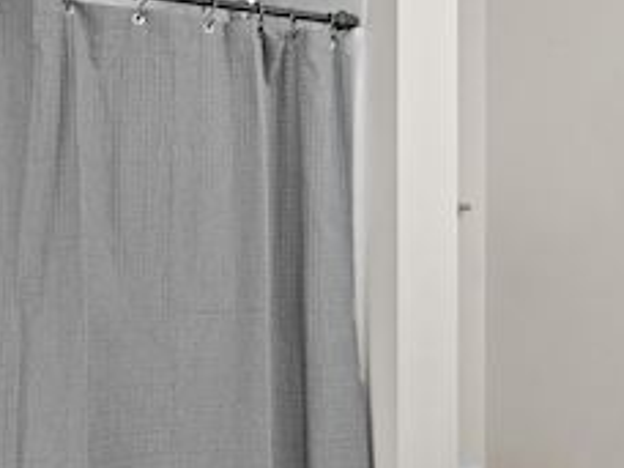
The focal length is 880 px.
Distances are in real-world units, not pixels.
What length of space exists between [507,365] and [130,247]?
5.25 ft

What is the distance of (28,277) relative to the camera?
5.37ft

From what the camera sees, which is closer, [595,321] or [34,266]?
[34,266]

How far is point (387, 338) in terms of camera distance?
1.87 metres

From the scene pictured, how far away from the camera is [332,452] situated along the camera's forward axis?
183cm

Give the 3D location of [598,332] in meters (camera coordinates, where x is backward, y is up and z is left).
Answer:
(-2.59, -0.29, -0.83)

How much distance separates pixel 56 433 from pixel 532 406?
1693mm

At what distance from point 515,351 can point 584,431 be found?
364mm

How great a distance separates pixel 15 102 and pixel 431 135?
84 cm

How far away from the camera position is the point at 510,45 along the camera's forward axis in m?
2.96

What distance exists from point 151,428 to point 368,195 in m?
0.68

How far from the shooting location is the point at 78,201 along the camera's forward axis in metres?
1.68

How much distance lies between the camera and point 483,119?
307 cm

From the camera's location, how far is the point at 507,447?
2.91m

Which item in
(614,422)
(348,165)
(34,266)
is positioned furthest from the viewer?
(614,422)

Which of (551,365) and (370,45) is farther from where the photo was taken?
(551,365)

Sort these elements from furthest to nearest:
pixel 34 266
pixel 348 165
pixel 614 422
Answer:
pixel 614 422 > pixel 348 165 > pixel 34 266

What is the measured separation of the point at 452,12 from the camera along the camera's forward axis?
6.38 feet

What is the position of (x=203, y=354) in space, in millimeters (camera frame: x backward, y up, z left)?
(-1782, -249, 223)

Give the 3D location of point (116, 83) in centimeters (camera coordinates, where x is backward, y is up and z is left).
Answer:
(-175, 29, 39)

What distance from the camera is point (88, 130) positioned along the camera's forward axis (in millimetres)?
1702

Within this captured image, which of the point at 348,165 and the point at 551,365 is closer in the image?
the point at 348,165

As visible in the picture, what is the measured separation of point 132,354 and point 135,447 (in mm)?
185
